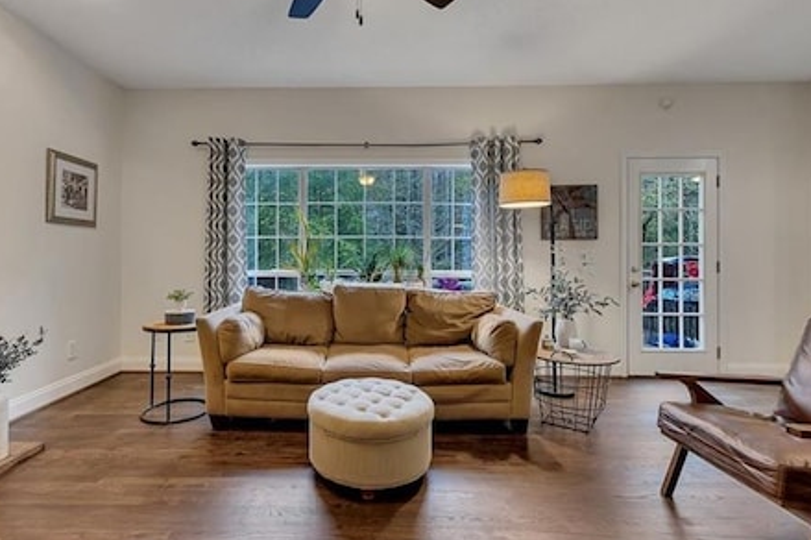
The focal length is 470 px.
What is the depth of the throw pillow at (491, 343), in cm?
302.3
